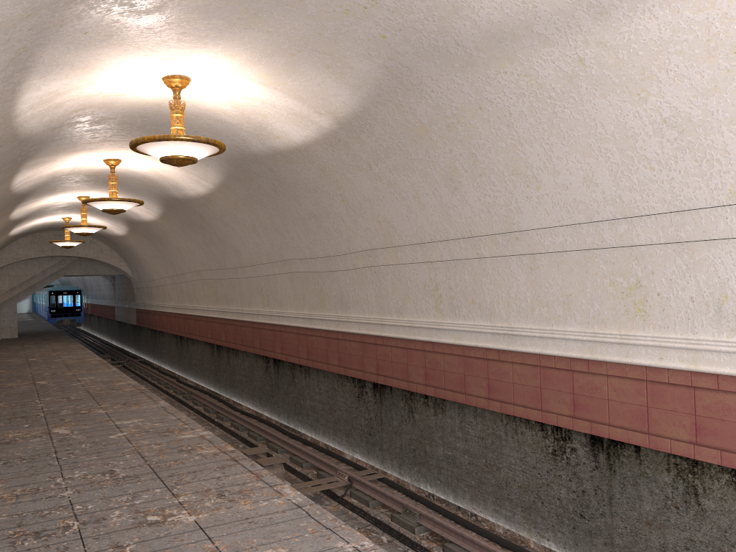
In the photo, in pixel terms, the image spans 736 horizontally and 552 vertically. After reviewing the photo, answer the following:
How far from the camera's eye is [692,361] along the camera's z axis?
4847mm

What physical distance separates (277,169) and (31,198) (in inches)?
277

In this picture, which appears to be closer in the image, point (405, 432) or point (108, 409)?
point (405, 432)

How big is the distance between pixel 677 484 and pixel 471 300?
2768mm

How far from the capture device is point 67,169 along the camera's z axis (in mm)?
11393

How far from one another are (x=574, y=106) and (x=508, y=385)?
119 inches

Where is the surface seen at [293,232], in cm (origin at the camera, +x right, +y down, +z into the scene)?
(-123, -72, 1056)

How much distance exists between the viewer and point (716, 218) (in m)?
4.50

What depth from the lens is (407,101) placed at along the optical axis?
6.14m

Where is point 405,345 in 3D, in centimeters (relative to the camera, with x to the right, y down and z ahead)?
(49, 91, 838)

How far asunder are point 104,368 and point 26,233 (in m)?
10.2

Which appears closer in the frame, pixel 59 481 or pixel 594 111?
pixel 594 111

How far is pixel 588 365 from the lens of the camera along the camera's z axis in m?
5.74

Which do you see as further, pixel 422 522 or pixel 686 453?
pixel 422 522

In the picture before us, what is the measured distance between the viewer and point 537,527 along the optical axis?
6481 mm

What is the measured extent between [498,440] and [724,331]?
9.71 ft

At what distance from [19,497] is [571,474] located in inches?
195

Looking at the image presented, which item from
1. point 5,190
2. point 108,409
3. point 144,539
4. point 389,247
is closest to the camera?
point 144,539

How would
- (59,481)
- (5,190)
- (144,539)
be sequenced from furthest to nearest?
(5,190) → (59,481) → (144,539)

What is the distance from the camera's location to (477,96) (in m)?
5.52

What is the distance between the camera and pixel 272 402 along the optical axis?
1293 cm

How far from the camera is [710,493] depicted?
4870 mm

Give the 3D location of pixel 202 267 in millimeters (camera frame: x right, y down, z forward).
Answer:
(-4194, -227, 16134)
